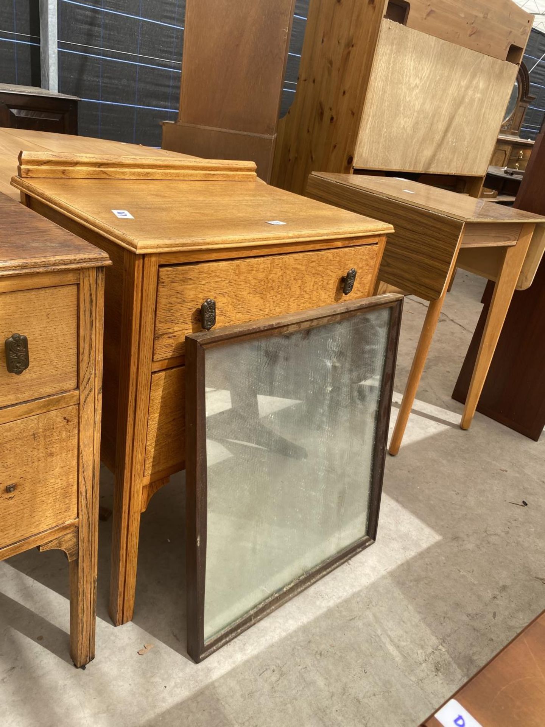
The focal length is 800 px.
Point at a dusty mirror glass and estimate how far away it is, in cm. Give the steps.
Location: (288, 456)
Edge pixels: (209, 639), (334, 322)
Size in the image = sqrt((334 - 209)^2 + (639 - 322)^2) = 341 px
Real size ≈ 68.9 cm
Depth = focal length * real size / size in the image = 800 * 68.9 / 341 = 161.6 cm
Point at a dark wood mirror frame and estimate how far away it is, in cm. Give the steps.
Location: (200, 459)
Edge pixels: (194, 660), (330, 305)
Size in the image = sqrt((330 - 194)^2 + (660 - 305)^2) = 380 px
Real size ≈ 69.9 cm
Depth = focal length * real size / size in the image = 800 * 69.9 / 380 = 147.2 cm
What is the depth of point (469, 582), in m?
1.805
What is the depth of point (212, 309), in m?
1.369
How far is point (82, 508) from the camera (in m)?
1.316
